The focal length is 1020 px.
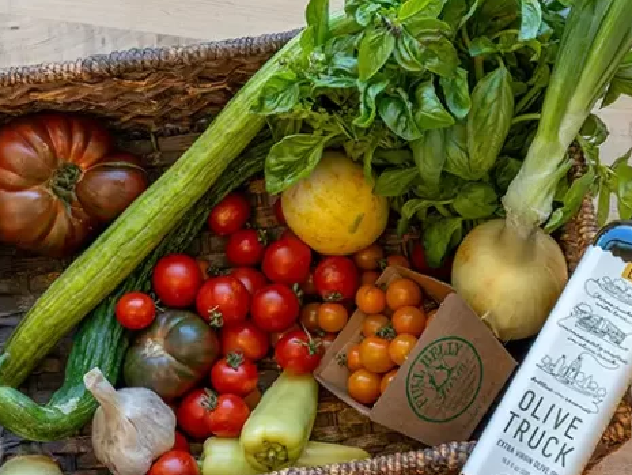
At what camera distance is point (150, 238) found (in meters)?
1.04

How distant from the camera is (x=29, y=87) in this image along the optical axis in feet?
3.33

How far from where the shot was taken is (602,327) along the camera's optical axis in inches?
33.1

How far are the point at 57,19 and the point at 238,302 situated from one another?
1.38 feet

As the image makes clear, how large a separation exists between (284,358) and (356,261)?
0.13 m

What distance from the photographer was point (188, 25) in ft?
3.93

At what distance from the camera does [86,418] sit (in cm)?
102

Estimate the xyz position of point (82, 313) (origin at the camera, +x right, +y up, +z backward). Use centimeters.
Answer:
(-24, -8, -105)

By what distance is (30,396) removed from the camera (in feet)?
3.57

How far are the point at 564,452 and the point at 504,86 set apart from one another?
31cm

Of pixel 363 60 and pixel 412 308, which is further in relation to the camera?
pixel 412 308

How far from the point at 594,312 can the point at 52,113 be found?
1.94 ft

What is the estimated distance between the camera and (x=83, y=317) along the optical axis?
1.07 m

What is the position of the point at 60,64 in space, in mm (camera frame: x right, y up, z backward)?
(-256, 173, -1004)

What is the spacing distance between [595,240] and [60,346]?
578 millimetres

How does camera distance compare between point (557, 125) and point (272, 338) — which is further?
point (272, 338)

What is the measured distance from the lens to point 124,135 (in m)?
1.14

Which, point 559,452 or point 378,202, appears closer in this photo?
point 559,452

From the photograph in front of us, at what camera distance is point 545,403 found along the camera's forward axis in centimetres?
84

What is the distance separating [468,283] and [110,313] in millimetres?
372

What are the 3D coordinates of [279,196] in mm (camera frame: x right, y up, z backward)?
(-40, 44, -1100)
